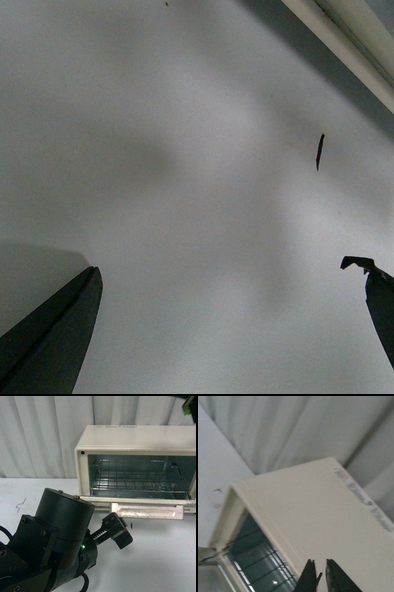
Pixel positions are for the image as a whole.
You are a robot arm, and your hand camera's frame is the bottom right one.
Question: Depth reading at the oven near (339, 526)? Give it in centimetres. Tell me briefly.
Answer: Approximately 30.5 cm.

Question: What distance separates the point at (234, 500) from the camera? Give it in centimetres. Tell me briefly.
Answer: Its depth is about 28.5 cm.

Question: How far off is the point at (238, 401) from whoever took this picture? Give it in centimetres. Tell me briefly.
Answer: The point at (238, 401) sits about 52.9 cm away.

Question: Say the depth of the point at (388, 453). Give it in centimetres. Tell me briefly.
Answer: Roughly 35.5 cm from the viewpoint.

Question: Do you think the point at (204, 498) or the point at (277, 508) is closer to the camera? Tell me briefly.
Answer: The point at (277, 508) is closest.

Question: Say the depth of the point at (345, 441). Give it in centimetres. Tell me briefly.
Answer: The point at (345, 441) sits about 37.5 cm away.

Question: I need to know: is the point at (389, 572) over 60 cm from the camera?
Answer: No

